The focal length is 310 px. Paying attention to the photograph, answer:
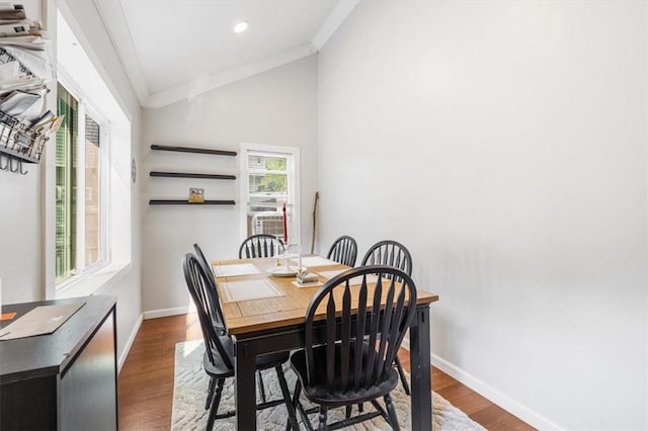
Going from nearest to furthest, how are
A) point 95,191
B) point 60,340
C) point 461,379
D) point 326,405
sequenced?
point 60,340
point 326,405
point 461,379
point 95,191

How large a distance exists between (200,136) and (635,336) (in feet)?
13.0

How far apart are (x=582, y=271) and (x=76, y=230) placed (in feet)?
9.91

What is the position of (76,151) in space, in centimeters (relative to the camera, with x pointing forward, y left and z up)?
(215, 171, 44)

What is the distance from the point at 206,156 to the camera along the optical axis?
147 inches

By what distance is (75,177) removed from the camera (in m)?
2.12

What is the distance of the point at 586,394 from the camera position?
152 cm

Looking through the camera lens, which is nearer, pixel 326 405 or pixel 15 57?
pixel 15 57

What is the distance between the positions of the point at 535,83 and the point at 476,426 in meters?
1.91

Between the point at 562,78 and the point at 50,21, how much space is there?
2331 mm

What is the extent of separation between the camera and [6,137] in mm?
889

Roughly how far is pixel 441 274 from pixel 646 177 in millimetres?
1298

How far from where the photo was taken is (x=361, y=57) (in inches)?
134

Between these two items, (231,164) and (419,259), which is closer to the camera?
(419,259)

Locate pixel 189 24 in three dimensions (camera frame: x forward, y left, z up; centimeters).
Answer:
(250, 107, 153)

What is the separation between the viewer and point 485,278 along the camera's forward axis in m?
2.01

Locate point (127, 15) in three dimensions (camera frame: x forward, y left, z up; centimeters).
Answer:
(214, 135, 137)

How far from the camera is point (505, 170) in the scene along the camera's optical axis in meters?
1.88

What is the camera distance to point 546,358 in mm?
1688

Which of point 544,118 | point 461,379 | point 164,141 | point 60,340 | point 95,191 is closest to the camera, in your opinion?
point 60,340

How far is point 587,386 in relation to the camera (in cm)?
151

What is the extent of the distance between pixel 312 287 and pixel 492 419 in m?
1.29

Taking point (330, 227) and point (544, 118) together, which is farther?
point (330, 227)
